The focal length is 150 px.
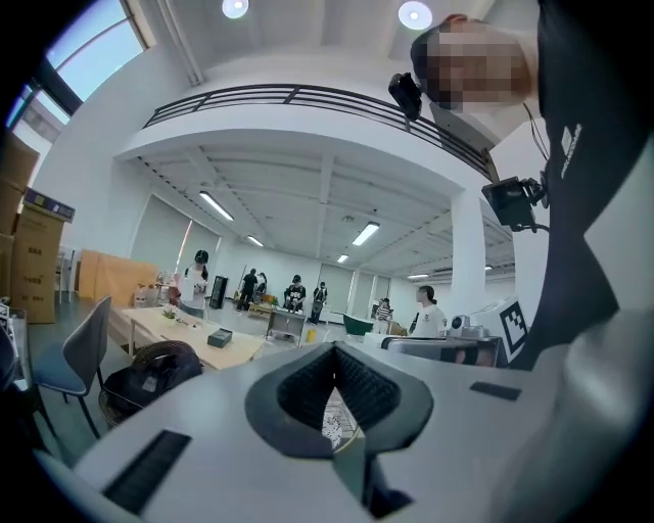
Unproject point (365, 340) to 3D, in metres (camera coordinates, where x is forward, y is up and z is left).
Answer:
(3.361, -1.810, -0.851)

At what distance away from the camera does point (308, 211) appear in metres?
3.00

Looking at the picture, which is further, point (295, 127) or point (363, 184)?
point (363, 184)

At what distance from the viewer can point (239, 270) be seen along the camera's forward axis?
16.019ft

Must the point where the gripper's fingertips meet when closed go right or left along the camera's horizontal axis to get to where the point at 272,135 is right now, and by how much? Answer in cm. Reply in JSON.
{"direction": "left", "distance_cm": 52.5}

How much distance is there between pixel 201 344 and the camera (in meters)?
0.96

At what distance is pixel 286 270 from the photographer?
16.679 feet

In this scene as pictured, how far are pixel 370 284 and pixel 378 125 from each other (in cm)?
461.2

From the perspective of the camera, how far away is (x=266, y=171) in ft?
6.48

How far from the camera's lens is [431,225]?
7.620 feet

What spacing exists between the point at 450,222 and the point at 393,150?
154.5cm

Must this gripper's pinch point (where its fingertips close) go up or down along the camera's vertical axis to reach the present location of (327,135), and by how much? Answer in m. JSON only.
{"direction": "up", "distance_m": 1.140}

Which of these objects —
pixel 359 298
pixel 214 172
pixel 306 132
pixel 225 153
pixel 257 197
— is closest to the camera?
pixel 306 132

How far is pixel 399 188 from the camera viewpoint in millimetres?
1805

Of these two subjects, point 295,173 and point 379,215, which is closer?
point 295,173

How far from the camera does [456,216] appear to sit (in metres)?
1.30

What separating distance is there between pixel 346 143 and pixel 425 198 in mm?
1385

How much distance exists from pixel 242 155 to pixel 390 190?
2072mm

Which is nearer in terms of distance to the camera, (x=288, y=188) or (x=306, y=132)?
(x=306, y=132)

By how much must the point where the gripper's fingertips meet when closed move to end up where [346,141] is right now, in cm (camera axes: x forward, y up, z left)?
(98.7, 109.1, -14.2)

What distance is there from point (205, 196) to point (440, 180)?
3.52 m

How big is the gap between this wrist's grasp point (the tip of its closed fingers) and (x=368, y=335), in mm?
3736

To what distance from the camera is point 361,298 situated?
511.7 cm

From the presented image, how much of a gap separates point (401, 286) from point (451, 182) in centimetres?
421.4

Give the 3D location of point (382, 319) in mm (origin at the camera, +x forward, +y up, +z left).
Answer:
(3951, -1513, -1461)

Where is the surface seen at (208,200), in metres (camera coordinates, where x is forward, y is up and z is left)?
(2.380, 1.208, 2.287)

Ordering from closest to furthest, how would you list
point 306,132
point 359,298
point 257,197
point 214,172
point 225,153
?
point 306,132 < point 225,153 < point 214,172 < point 257,197 < point 359,298
